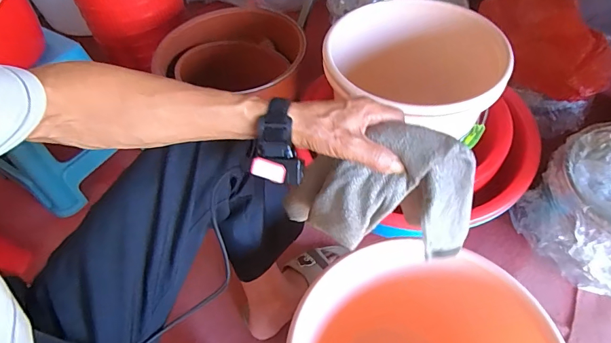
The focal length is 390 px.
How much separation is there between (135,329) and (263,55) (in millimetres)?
767

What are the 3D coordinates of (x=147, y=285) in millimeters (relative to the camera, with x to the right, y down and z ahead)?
(-192, 139, 475)

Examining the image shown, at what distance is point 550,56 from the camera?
3.032ft

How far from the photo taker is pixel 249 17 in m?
0.988

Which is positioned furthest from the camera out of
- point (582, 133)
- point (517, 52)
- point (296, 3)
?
point (296, 3)

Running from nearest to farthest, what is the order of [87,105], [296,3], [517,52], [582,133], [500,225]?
[87,105] < [582,133] < [500,225] < [517,52] < [296,3]

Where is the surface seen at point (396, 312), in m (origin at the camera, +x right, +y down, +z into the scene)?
(0.198, 0.307, 0.849)

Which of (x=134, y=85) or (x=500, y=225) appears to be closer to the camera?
(x=134, y=85)

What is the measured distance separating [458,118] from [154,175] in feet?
1.616

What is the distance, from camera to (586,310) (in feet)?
2.509

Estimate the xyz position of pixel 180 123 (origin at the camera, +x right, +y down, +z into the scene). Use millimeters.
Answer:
(-127, -49, 400)

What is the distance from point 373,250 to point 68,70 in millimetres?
432

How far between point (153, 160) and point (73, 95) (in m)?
0.143

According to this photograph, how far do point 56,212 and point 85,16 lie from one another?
1.648ft

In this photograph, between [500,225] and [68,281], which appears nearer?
[68,281]

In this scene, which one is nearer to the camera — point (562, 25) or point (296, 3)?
point (562, 25)

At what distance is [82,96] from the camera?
364 millimetres

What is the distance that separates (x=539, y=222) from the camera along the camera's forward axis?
0.790 m

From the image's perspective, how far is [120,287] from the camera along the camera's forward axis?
1.514ft

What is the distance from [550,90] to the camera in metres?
0.917

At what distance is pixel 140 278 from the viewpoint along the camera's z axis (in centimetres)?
47.3

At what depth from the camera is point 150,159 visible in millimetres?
491

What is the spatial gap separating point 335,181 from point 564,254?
553 millimetres
